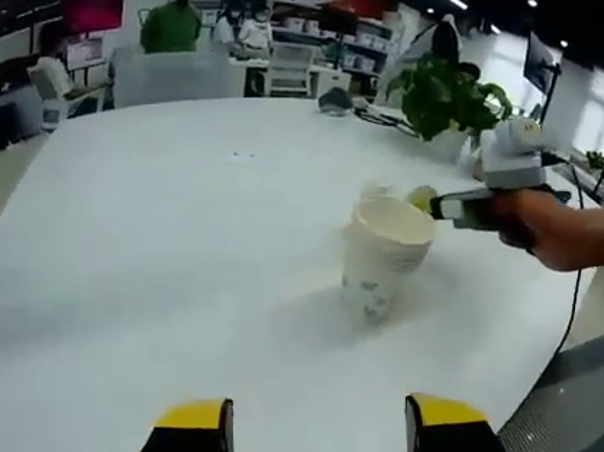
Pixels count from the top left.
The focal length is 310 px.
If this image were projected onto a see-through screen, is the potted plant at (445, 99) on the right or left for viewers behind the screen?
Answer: Left.
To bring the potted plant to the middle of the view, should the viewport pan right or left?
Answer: Right.
